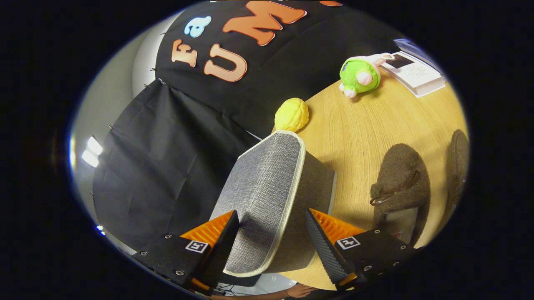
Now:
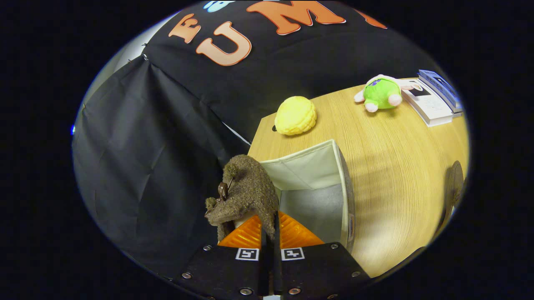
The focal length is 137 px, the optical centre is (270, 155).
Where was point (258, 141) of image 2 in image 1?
hidden
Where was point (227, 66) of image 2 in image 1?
[235, 81]
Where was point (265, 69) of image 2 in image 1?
[266, 78]
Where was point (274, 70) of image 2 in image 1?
[273, 78]
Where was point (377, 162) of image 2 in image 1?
[354, 147]
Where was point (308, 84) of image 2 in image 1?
[308, 84]
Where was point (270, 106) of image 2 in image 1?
hidden
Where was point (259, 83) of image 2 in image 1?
[266, 91]
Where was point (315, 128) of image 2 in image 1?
[308, 124]
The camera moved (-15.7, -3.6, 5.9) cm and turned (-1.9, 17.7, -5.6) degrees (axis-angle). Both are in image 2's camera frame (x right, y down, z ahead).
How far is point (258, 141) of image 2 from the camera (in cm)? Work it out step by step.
In image 1: hidden, so can't triangulate
Depth by eye ~ 68.5 cm
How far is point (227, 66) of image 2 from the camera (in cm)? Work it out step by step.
In image 1: (235, 81)
Lens distortion: too large to triangulate
Depth by eye ~ 59.7 cm
